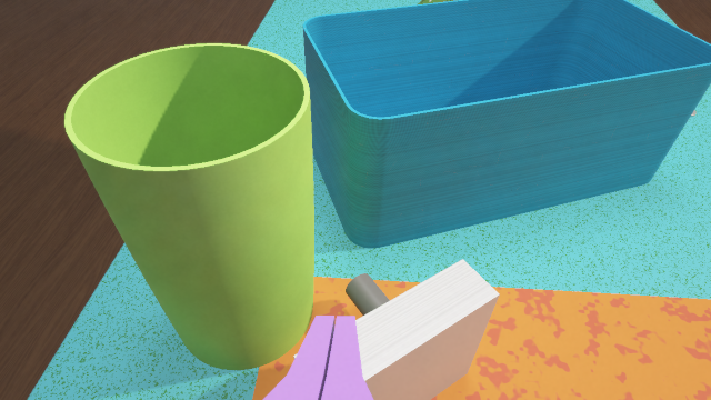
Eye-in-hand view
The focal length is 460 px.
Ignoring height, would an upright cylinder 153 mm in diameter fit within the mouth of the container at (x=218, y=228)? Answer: no
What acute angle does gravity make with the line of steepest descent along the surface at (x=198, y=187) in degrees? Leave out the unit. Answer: 0
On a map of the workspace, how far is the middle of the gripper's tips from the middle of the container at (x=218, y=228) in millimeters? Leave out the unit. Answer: 91
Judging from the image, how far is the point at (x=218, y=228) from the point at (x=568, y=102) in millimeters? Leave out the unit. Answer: 215
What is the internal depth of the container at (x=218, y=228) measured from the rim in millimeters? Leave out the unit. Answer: 140
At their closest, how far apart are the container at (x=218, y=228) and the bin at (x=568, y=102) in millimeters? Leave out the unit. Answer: 37
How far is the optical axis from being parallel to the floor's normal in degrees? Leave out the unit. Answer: 46
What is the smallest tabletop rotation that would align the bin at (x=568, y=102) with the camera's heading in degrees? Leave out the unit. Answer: 71
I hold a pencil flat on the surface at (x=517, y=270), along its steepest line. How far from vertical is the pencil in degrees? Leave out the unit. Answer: 90
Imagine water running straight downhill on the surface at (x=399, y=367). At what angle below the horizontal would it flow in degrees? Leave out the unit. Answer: 90
